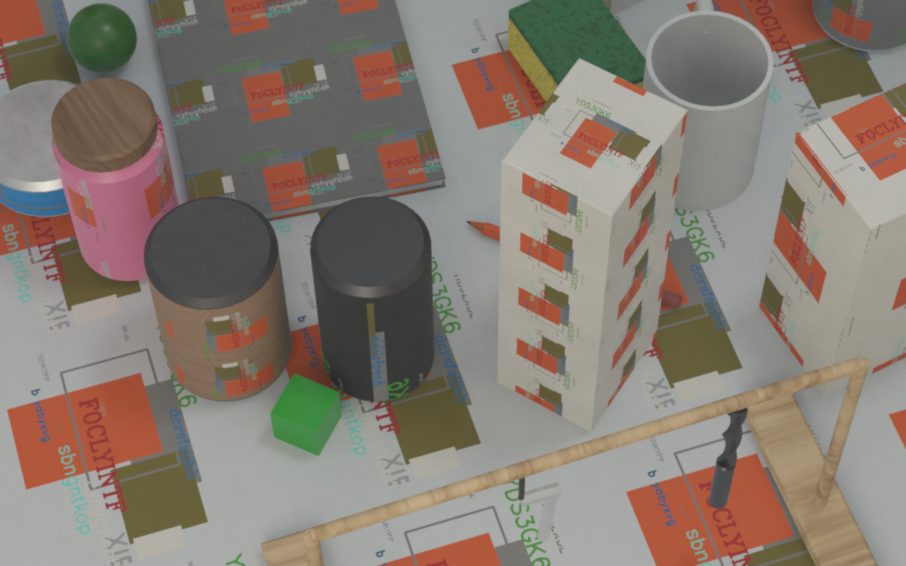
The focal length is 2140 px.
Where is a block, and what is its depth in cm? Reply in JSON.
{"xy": [306, 414], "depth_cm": 121.1}
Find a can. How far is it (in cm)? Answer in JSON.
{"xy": [219, 297], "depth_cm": 115.8}
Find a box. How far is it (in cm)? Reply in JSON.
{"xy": [585, 240], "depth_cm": 108.1}
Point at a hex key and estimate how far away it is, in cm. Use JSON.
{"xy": [548, 507], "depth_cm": 107.7}
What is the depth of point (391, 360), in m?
1.206
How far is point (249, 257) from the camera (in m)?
1.172
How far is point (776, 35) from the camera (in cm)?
139.3
